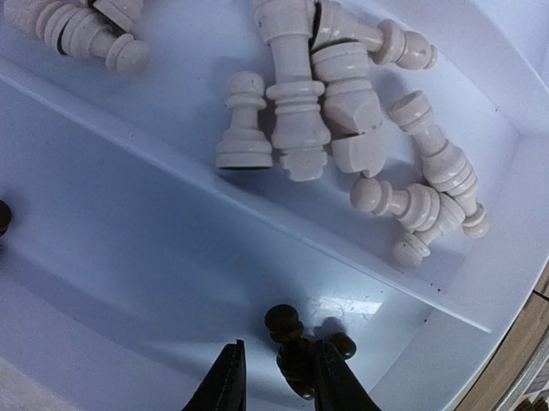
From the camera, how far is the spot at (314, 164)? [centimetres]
8.2
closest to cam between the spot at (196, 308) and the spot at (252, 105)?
spot at (252, 105)
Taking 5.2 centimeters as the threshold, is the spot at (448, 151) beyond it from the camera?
yes
